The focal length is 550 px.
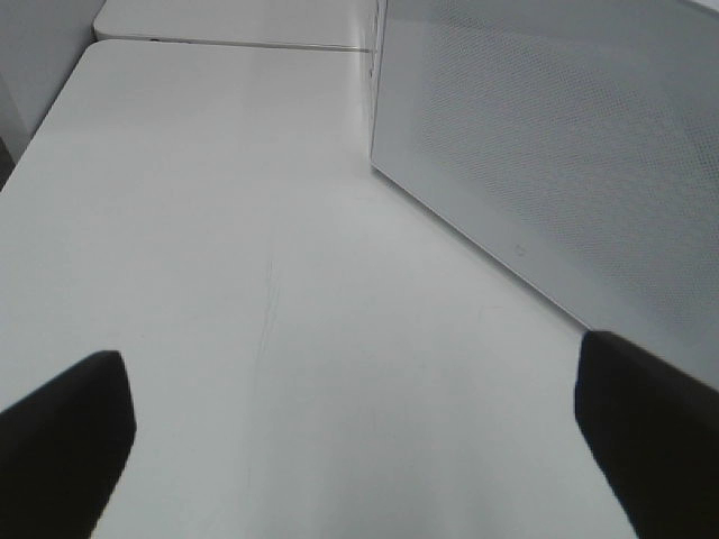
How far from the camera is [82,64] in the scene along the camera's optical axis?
67.7 cm

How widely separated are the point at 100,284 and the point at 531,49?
36.8 centimetres

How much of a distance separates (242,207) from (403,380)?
0.226 m

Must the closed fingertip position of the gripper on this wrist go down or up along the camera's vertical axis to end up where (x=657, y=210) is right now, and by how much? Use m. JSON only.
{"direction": "up", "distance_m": 0.053}

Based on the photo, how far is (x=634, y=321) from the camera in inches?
15.37

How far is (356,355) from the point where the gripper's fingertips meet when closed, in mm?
298

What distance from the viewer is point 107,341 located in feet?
1.360

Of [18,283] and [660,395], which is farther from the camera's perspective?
[18,283]

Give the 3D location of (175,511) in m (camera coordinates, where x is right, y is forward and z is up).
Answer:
(-0.109, 0.337, -0.160)

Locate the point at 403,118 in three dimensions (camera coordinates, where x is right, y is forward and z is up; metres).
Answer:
(0.041, 0.488, 0.112)

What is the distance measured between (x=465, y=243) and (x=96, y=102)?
17.25 inches

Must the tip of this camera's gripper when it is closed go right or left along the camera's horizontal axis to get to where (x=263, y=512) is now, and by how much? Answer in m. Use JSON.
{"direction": "left", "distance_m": 0.057}

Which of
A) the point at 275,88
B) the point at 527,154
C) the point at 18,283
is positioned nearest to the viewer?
the point at 527,154

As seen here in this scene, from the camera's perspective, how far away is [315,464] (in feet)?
1.177

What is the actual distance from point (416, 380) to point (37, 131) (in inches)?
18.64

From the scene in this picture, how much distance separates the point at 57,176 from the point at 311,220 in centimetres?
25.2

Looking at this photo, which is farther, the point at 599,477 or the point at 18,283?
the point at 18,283

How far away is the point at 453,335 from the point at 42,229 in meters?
0.366

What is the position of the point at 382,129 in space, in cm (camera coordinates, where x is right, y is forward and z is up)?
(2.4, 51.9, 10.8)

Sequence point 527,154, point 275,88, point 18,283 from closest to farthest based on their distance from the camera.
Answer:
1. point 527,154
2. point 18,283
3. point 275,88

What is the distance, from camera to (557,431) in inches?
14.99

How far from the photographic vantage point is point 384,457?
0.363m

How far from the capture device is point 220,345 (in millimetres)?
416

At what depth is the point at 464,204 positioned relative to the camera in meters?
0.477

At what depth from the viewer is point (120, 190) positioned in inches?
20.79

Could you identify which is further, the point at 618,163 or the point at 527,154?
the point at 527,154

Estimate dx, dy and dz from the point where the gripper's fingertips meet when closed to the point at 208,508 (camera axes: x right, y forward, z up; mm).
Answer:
(-90, 218, -128)
